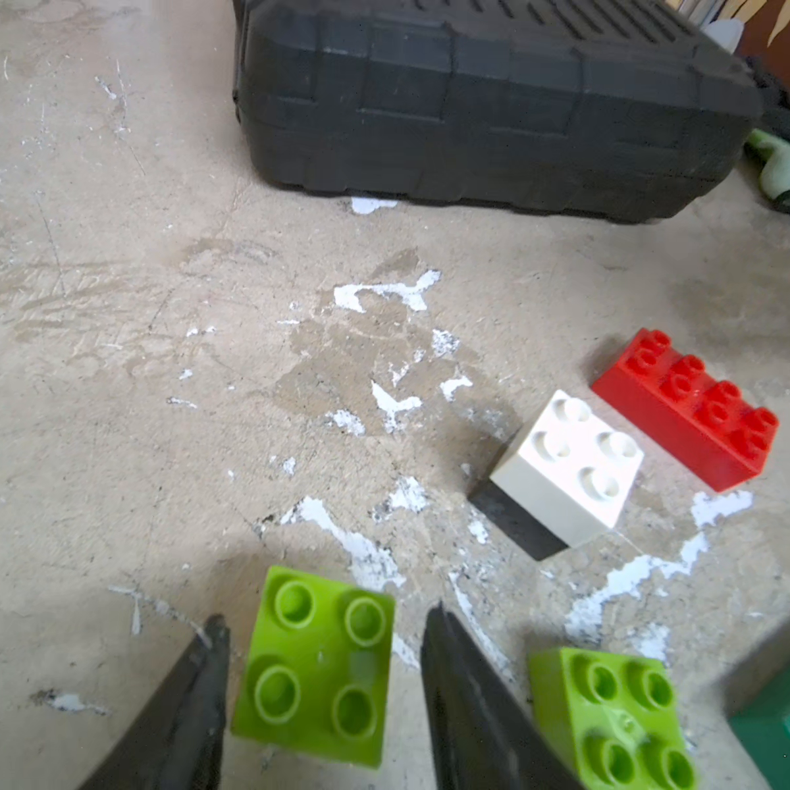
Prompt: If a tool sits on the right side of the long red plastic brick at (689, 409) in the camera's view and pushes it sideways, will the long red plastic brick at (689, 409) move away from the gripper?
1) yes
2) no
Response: 2

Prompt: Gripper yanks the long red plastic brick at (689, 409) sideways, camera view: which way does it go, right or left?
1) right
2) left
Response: 2

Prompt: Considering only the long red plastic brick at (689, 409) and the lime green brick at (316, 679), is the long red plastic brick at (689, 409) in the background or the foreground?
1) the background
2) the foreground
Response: 1

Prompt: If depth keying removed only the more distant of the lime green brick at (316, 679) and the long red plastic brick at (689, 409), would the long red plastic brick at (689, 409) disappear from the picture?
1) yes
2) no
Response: 1

